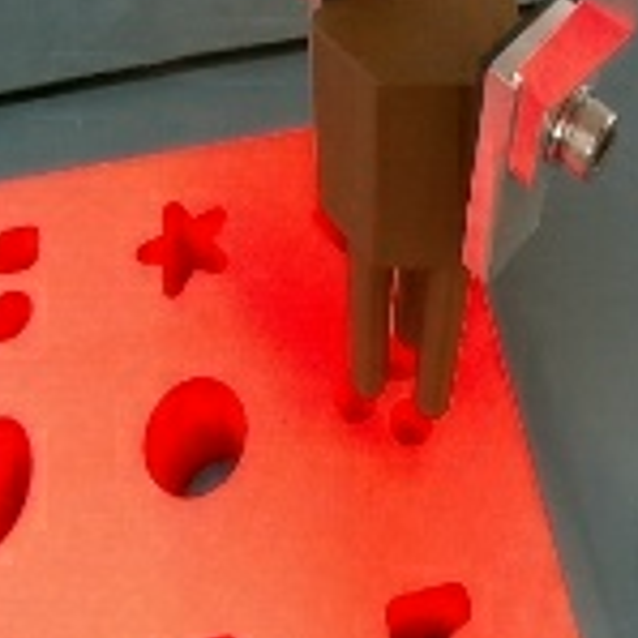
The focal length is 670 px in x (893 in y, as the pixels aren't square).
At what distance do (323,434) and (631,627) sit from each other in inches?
5.16

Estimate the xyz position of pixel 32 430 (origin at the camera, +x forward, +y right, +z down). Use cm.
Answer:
(24.4, -10.0, 2.9)

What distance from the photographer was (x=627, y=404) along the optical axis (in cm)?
28.7

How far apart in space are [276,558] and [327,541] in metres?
0.017

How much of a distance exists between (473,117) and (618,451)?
0.669 ft

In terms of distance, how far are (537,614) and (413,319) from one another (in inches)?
3.17

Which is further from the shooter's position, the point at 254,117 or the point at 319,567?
the point at 254,117

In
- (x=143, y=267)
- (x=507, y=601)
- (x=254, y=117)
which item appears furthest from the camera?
(x=254, y=117)

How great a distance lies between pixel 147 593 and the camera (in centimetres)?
21.5

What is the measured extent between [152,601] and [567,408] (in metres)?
0.181

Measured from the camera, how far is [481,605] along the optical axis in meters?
0.205

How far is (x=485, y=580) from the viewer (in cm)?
20.8

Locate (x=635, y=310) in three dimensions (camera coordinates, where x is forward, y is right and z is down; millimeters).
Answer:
(307, 151, -3)

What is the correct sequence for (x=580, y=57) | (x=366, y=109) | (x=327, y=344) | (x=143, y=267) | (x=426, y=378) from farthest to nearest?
1. (x=143, y=267)
2. (x=327, y=344)
3. (x=426, y=378)
4. (x=366, y=109)
5. (x=580, y=57)

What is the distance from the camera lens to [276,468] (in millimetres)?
230

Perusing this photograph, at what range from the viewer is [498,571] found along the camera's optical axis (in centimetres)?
20.9

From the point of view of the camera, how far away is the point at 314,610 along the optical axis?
209 millimetres

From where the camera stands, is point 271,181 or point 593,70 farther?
point 271,181

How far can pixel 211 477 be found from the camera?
0.904 feet

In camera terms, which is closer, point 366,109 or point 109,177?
point 366,109

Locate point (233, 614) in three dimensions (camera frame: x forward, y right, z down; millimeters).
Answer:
(211, -26, 68)

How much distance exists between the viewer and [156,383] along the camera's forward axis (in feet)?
0.815

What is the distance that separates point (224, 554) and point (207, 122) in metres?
0.213
